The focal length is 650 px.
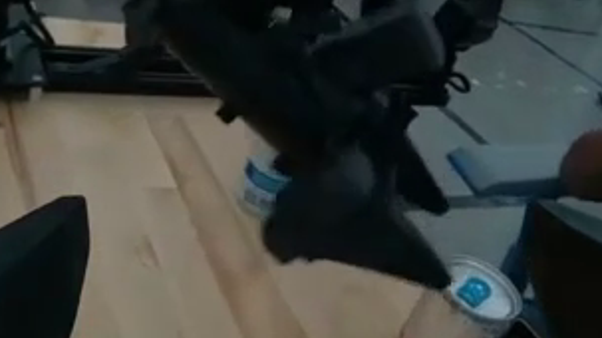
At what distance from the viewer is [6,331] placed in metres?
0.075

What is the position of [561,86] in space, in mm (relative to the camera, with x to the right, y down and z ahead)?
(1468, -472, 3698)

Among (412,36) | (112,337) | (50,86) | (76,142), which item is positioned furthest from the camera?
(50,86)

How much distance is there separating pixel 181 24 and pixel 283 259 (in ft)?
0.422

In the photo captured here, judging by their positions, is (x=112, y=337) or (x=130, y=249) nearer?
(x=112, y=337)

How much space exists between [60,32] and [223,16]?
0.524 metres

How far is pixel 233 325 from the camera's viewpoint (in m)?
0.491

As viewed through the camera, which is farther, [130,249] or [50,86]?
[50,86]

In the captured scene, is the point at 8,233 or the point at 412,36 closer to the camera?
the point at 8,233

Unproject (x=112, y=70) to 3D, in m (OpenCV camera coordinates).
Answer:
(-0.207, -0.108, 0.690)

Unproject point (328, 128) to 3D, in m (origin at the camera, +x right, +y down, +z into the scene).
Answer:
(0.014, -0.021, 0.334)

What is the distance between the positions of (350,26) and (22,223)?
0.266 meters

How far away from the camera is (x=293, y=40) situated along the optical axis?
32.7 cm

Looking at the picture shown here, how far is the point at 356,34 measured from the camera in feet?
1.070

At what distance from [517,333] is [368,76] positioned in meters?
0.293

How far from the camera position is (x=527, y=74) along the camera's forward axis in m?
3.684

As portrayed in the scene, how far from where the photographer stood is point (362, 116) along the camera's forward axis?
1.146ft

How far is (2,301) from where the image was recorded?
74 mm

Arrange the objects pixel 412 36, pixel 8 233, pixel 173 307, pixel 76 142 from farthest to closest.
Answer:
pixel 76 142, pixel 173 307, pixel 412 36, pixel 8 233

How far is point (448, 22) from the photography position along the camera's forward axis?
85.5cm

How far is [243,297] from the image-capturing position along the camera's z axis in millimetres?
517

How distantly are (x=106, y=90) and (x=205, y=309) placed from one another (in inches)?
12.30

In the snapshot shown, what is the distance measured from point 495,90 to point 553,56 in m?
1.014
